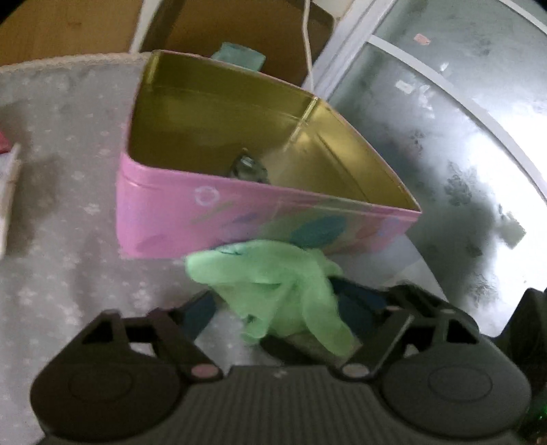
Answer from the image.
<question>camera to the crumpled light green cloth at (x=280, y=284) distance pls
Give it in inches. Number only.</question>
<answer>6.3</answer>
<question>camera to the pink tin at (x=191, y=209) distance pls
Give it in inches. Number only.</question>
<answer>5.1</answer>
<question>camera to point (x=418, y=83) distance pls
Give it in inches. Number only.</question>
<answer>14.3</answer>
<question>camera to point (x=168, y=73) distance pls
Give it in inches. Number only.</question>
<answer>11.5</answer>
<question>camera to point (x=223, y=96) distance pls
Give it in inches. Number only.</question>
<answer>14.1</answer>
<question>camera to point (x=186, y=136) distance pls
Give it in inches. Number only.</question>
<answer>10.9</answer>
